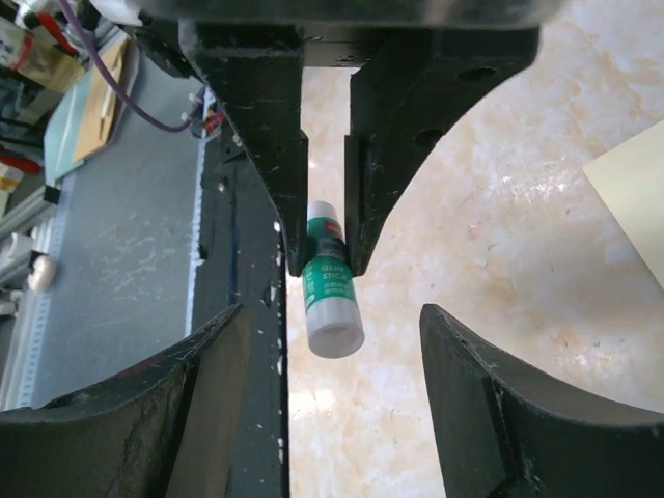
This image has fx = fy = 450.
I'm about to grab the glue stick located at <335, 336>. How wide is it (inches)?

0.7 inches

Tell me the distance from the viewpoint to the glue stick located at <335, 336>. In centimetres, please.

15.1 centimetres

